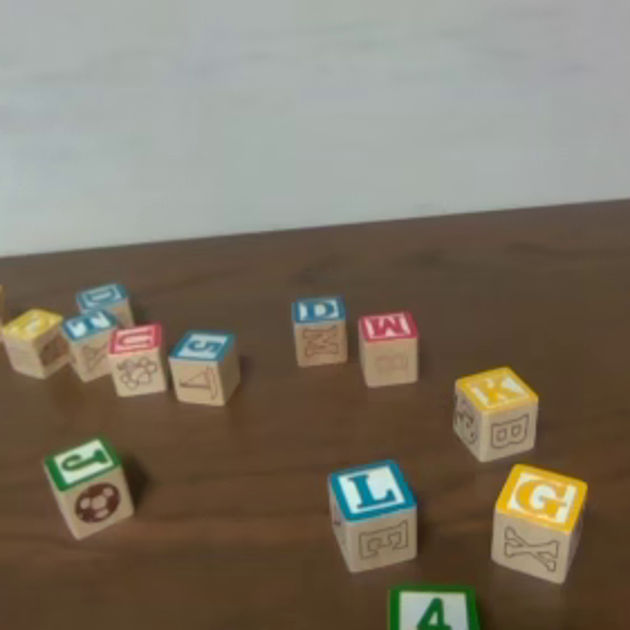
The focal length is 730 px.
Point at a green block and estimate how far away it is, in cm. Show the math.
Location: (79, 462)
Opposite edges: (49, 477), (110, 449)
Apparent span = √((110 - 49)² + (477 - 449)²) = 67 px
Real span ≈ 3.0 cm
Depth = focal length × real span / apparent span = 730 × 3.0 / 67 = 32.7 cm
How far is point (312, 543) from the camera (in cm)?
32.1
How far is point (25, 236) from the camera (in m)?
0.627
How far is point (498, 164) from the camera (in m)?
0.601
